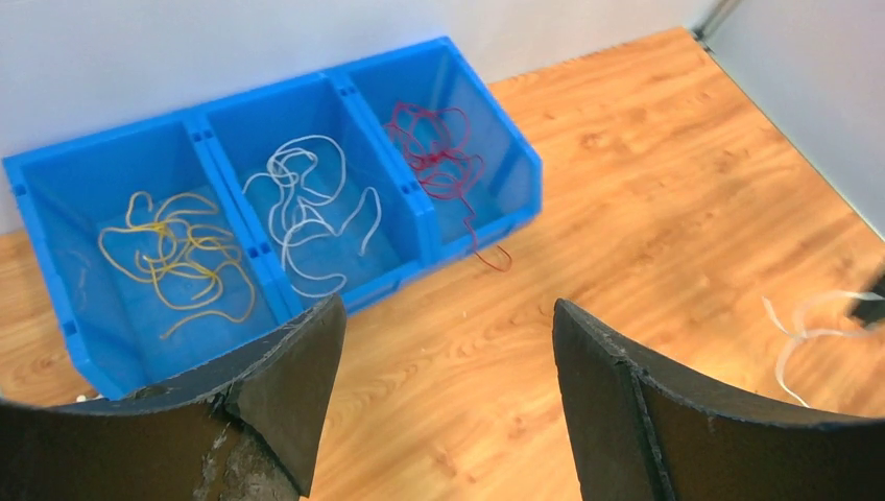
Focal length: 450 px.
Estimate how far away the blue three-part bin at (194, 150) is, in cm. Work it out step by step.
Real size ~ 45.4 cm
Edge pixels: (46, 283), (512, 122)
Size in the image = sqrt((512 - 46)**2 + (283 - 122)**2) = 493 px
Depth = focal length * real size / size in the image = 450 * 45.4 / 493 = 41.4 cm
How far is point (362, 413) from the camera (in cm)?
45.9
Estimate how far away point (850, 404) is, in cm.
57.9
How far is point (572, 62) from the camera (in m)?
0.75
